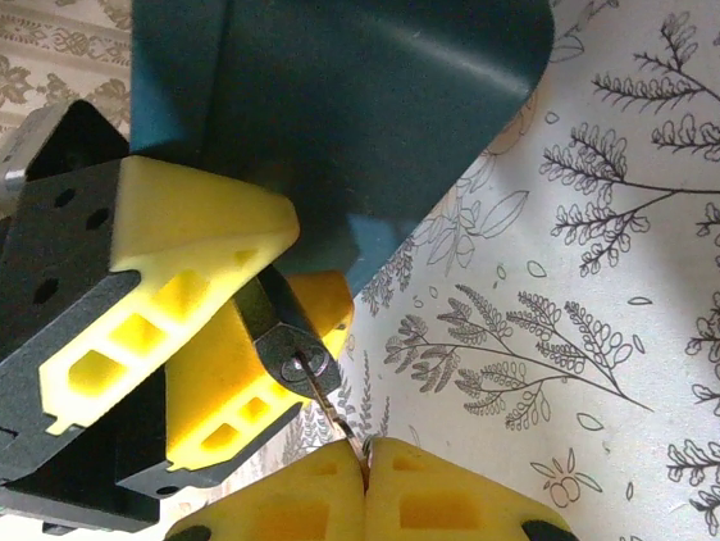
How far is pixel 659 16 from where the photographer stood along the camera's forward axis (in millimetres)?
97

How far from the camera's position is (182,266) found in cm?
9.7

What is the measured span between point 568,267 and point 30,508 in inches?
5.25

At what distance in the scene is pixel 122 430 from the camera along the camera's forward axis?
13.2 cm

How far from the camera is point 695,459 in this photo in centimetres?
8.3

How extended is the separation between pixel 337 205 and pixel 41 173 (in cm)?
9.9

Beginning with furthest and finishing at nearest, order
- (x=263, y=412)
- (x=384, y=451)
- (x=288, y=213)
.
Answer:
(x=263, y=412) > (x=288, y=213) > (x=384, y=451)

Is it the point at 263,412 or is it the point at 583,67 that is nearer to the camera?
the point at 583,67

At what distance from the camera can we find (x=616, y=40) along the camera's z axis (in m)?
0.106

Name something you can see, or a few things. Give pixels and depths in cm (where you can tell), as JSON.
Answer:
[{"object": "blue tin", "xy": [329, 85], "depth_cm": 9.1}, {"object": "padlock", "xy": [276, 335], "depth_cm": 10.3}, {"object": "key", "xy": [331, 412]}]

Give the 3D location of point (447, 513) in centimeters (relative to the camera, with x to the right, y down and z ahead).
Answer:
(1.3, 3.5, 7.2)

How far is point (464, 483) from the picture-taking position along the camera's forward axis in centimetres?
7.2

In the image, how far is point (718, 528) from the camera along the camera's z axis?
0.257 ft

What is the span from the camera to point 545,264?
119mm

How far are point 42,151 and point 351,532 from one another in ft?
0.496

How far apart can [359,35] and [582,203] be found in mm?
61

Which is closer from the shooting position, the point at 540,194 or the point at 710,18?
the point at 710,18

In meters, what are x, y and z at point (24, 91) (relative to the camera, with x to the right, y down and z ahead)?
(-0.432, -0.230, 0.639)
